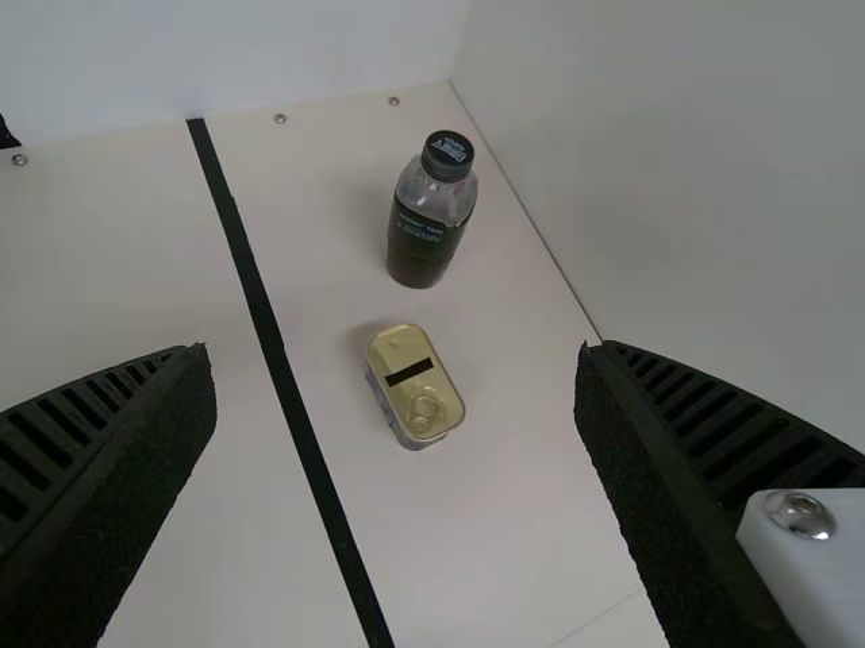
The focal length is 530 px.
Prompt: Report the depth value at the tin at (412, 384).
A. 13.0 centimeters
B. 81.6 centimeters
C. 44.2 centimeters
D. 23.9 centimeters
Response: C

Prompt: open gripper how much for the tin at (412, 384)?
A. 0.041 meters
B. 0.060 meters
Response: B

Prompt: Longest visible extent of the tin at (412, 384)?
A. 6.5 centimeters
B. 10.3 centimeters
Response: B

